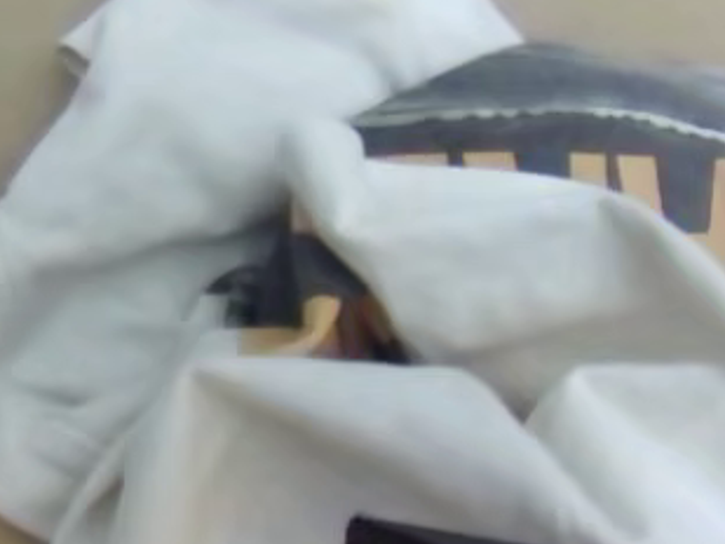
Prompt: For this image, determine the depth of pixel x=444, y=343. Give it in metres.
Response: 0.175 m.

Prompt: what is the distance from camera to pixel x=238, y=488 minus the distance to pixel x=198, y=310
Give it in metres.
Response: -0.040 m.

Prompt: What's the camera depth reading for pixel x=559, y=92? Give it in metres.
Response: 0.238 m.

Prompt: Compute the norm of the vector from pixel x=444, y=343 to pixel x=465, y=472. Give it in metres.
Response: 0.033 m.

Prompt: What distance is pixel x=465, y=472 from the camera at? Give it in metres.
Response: 0.152 m.

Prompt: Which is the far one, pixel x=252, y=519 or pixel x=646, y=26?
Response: Pixel x=646, y=26.

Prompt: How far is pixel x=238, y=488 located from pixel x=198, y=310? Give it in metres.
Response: 0.055 m.

